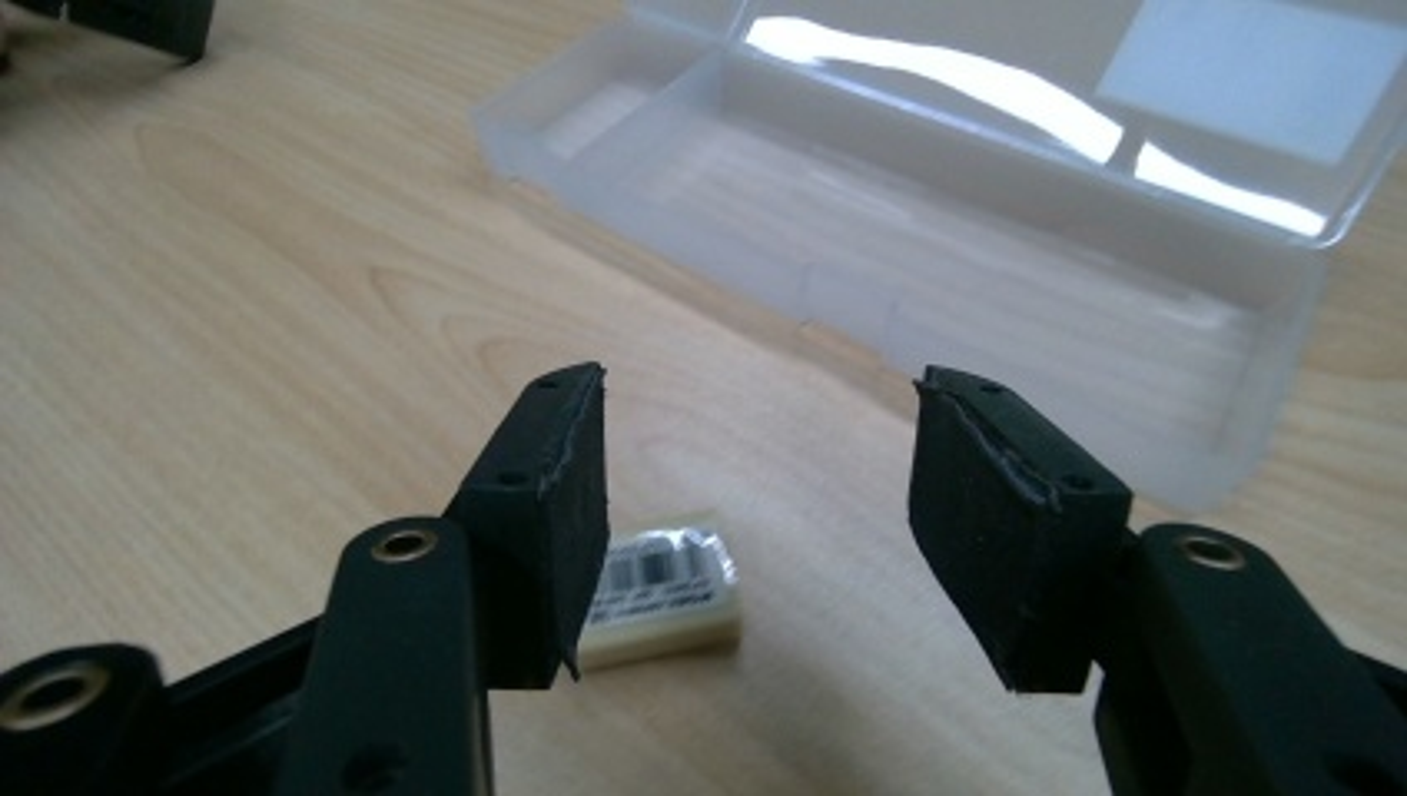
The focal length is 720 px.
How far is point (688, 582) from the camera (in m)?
0.135
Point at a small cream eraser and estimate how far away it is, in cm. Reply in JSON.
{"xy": [665, 608], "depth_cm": 13.3}
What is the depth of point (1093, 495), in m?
0.070
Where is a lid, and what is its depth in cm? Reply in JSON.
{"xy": [1222, 104], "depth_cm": 17.3}
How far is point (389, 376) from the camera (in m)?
0.177
